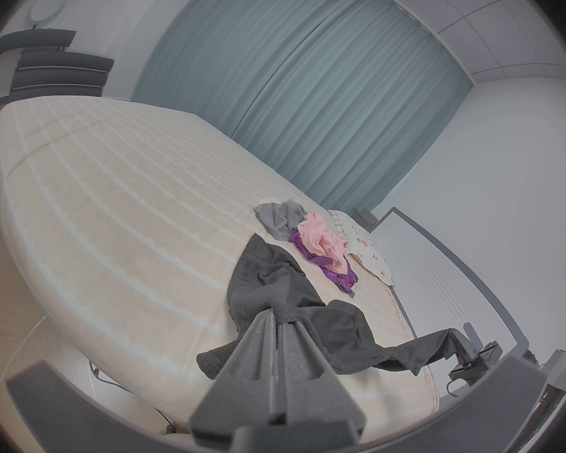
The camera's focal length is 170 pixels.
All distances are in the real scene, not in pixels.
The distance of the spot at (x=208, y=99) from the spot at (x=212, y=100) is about 0.06m.
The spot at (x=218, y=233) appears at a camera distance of 0.38m.
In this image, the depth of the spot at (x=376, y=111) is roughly 1.34m.
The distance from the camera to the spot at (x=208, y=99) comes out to 1.43m.
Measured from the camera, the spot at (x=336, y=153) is 1.57m away.
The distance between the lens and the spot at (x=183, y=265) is 0.26m.
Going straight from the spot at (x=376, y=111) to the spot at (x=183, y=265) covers 1.95m.
